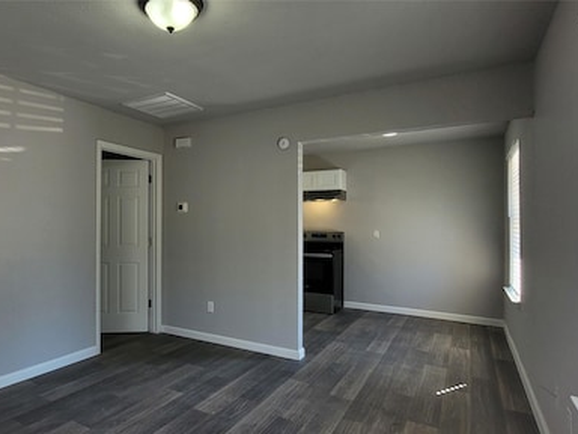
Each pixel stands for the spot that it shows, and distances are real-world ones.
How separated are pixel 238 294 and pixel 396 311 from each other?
2603mm

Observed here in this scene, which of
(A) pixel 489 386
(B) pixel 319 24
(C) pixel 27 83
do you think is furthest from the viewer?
(A) pixel 489 386

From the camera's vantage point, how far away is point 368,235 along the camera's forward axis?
19.1 feet

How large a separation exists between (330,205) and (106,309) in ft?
11.3

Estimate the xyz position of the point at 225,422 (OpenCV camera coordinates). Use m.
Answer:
(-0.42, 1.31, 2.49)

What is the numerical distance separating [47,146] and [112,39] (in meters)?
1.30

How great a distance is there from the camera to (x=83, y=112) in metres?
3.32

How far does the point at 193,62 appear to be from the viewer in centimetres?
266

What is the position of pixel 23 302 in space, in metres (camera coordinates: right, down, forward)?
(-2.09, 0.67, 2.82)

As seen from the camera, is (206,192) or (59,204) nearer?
(59,204)

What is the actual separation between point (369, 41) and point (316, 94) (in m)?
0.96

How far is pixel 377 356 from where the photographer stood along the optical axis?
389 centimetres

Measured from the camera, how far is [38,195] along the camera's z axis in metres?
2.93

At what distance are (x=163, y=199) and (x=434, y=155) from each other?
348cm

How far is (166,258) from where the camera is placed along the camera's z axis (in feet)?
14.2

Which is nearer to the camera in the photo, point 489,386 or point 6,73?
point 6,73

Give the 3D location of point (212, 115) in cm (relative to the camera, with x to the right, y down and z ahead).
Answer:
(-79, -103, 393)

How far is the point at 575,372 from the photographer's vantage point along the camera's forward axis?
1.93 meters

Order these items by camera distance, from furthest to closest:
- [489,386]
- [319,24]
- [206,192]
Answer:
[206,192]
[489,386]
[319,24]

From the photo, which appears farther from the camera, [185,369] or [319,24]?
[185,369]

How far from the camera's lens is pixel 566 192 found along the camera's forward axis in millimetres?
2038

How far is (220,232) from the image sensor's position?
4.04 m

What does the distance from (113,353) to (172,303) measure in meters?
0.88
